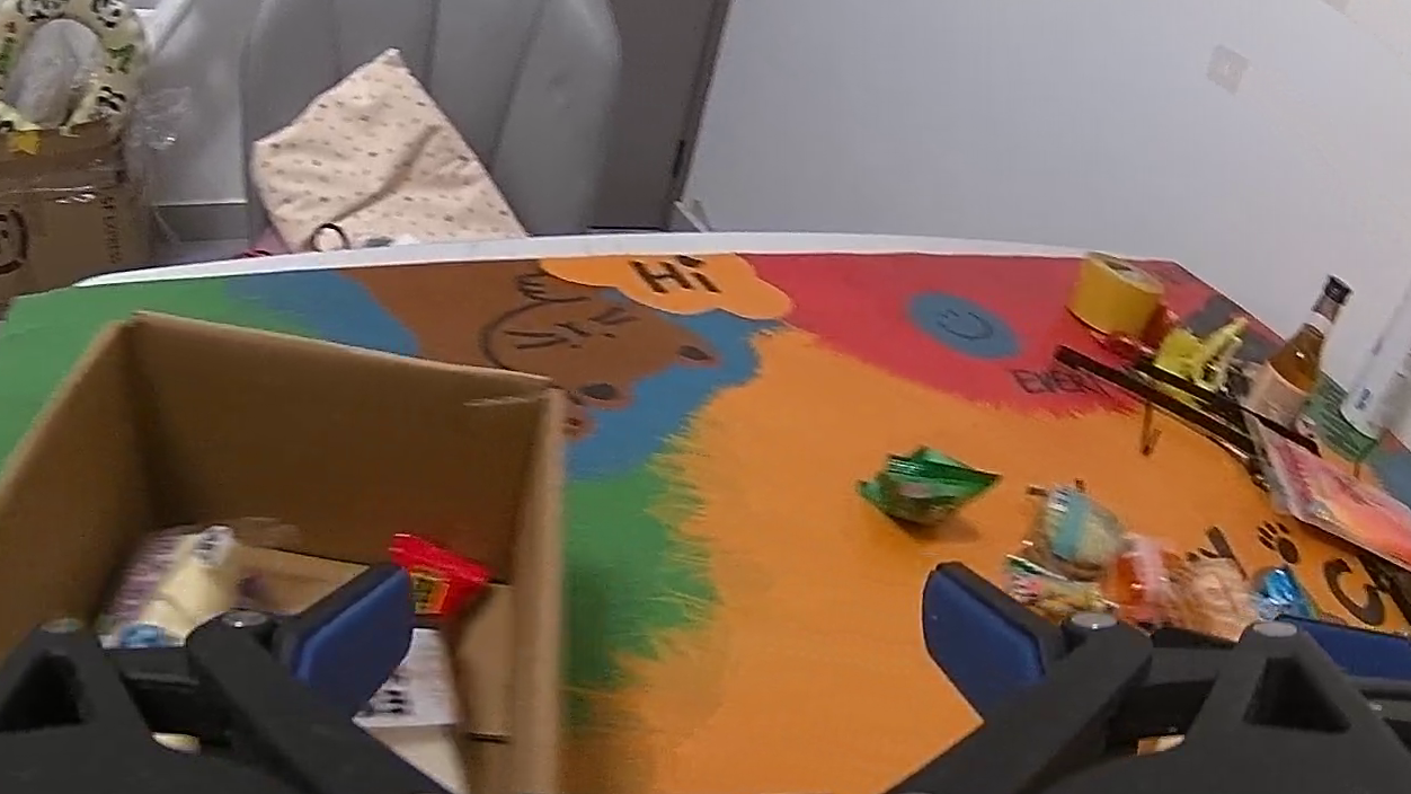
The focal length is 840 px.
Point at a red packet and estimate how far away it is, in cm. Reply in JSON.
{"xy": [438, 579], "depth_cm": 28.5}
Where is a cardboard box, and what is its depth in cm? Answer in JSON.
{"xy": [230, 398], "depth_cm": 25.8}
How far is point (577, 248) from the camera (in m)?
0.57
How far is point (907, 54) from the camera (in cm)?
143.8
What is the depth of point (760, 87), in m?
1.89
